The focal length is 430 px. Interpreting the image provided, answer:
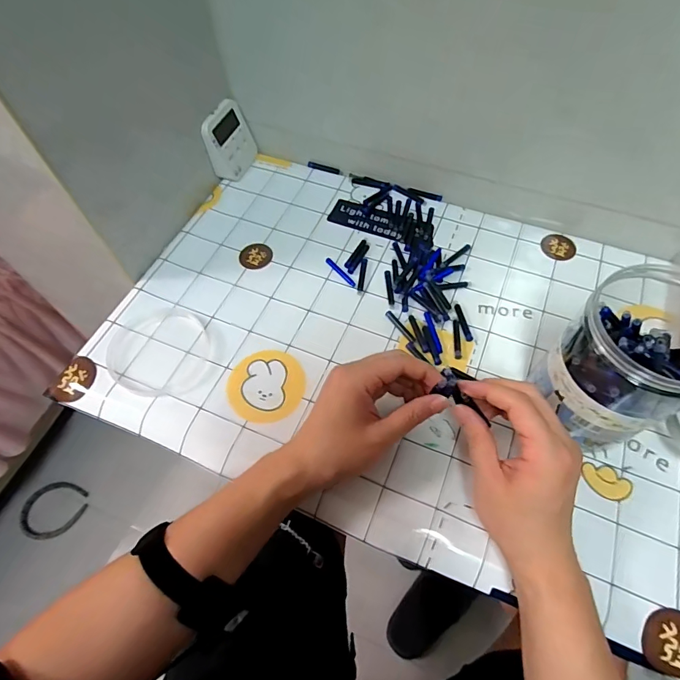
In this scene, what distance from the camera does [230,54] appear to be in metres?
0.535

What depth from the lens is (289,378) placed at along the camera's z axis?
0.439 m

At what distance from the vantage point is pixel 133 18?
0.443 meters

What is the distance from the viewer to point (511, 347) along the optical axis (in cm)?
45.0

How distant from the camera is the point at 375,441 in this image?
13.09 inches

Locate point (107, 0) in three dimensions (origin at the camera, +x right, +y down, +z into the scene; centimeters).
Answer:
(-22.0, -32.2, 41.5)

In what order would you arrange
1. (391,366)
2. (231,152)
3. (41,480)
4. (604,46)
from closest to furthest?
(391,366)
(604,46)
(231,152)
(41,480)

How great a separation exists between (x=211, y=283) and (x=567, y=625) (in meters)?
0.460

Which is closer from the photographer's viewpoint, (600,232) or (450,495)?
(450,495)

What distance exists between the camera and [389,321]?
469 mm

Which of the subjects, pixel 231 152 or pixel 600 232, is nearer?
pixel 600 232

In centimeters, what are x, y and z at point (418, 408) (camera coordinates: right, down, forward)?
(6.4, 5.6, 34.8)

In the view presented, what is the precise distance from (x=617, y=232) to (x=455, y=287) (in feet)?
0.710

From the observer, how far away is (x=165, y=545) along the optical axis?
12.25 inches

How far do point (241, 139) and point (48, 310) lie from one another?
64.0 centimetres

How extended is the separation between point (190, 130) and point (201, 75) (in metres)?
0.064

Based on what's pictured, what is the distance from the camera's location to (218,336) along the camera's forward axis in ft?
1.546

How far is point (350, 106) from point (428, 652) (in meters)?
1.047

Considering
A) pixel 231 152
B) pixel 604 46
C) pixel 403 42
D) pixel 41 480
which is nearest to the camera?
pixel 604 46

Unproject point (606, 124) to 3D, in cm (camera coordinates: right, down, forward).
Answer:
(30.1, -24.3, 48.0)

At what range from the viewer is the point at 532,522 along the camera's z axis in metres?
0.301

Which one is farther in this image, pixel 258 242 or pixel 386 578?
pixel 386 578

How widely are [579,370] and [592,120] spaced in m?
0.326
